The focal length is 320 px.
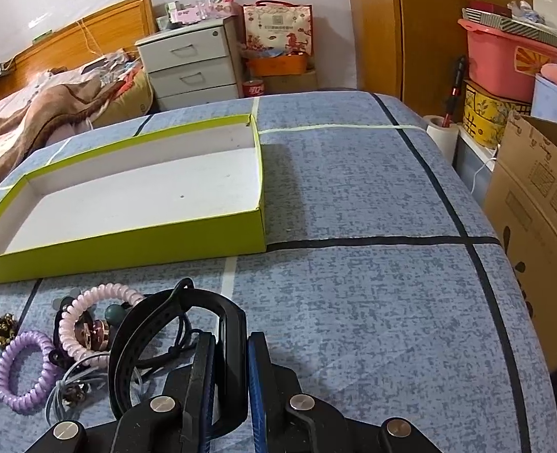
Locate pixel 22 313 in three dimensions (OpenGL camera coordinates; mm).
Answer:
(-187, -60, -168)

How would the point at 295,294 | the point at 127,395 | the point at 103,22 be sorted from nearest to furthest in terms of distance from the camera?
the point at 127,395 < the point at 295,294 < the point at 103,22

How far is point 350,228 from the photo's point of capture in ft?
0.656

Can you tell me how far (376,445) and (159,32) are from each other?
158.3cm

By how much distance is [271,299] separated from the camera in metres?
0.165

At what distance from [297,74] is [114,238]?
1534mm

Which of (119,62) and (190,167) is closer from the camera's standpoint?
(190,167)

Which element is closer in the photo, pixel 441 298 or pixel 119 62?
pixel 441 298

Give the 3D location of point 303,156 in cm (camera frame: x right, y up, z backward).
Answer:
(2.3, 6.2, -27.6)

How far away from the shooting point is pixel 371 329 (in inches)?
5.76

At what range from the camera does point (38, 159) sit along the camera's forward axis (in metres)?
0.392

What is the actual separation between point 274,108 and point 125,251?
262 millimetres

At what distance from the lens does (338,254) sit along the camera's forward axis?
0.184 m

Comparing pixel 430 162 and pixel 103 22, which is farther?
pixel 103 22

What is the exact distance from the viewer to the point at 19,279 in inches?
7.31

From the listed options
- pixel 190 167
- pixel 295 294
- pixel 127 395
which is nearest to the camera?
pixel 127 395

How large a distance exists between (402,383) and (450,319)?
0.150 feet

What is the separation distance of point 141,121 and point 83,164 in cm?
14.4

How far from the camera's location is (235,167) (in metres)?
0.270

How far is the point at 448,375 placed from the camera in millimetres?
121

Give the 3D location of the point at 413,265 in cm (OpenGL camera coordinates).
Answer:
(8.0, -2.1, -17.3)

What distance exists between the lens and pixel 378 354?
13.5cm

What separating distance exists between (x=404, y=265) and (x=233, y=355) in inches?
4.59
